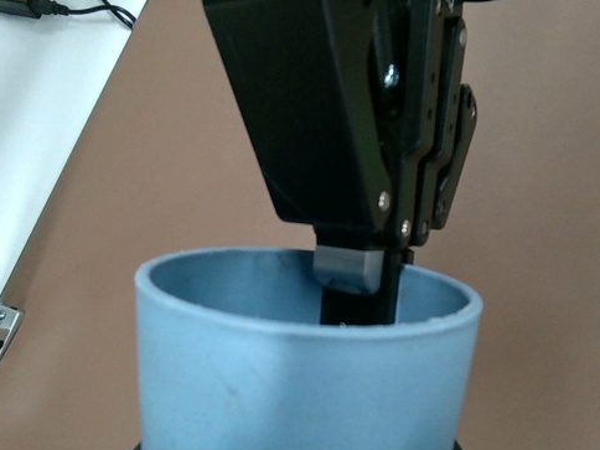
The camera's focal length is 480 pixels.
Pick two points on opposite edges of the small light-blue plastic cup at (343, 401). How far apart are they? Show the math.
Real span ≈ 6.8 cm
Edges: (140, 401), (461, 401)
Span in pixels = 461 − 140 = 321 px
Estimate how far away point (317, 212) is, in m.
0.14
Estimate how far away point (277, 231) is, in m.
0.56
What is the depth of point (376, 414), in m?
0.09
